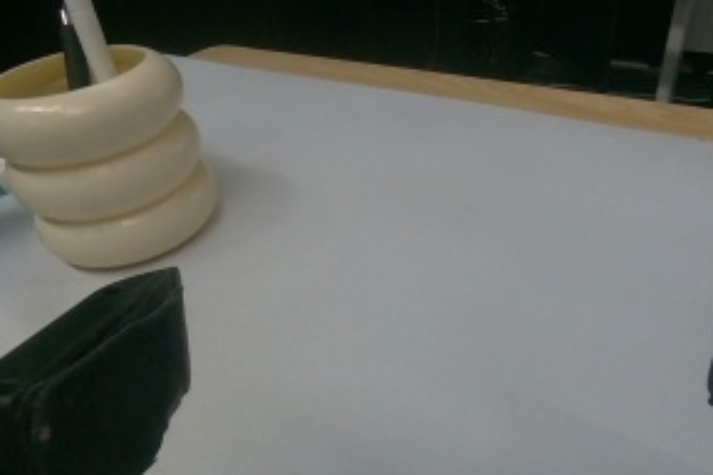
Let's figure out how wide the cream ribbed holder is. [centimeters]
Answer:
9.8 cm
